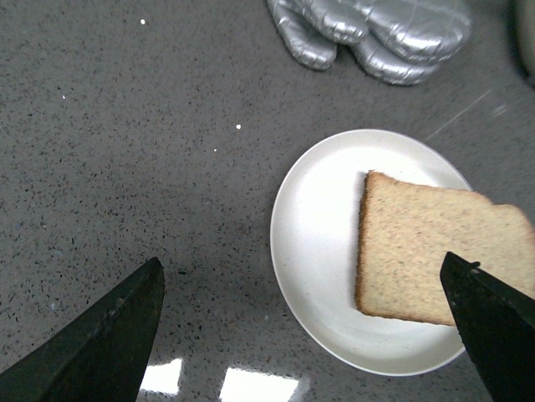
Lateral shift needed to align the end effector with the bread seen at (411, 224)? From here, 4.0 inches right.
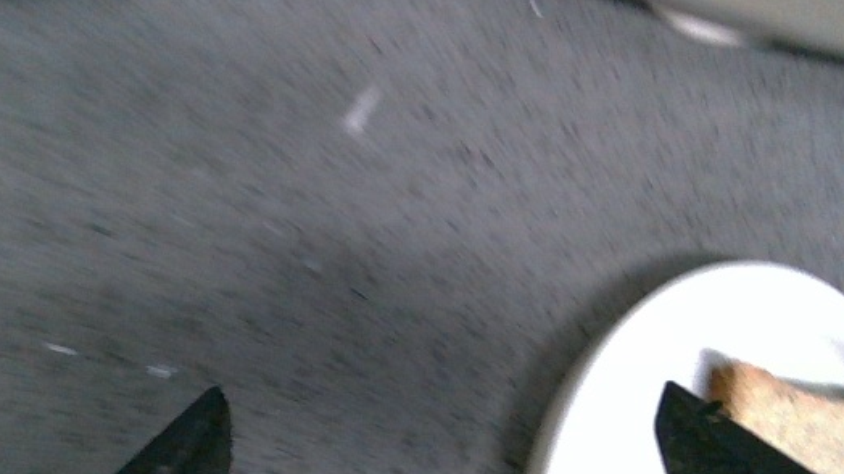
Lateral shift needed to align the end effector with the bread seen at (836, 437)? From here, 6.3 inches right.
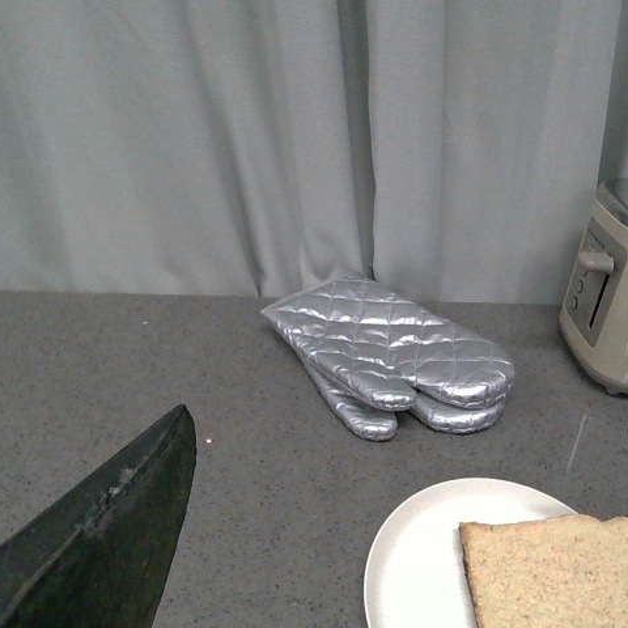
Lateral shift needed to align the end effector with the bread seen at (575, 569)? From here, 5.5 inches right.
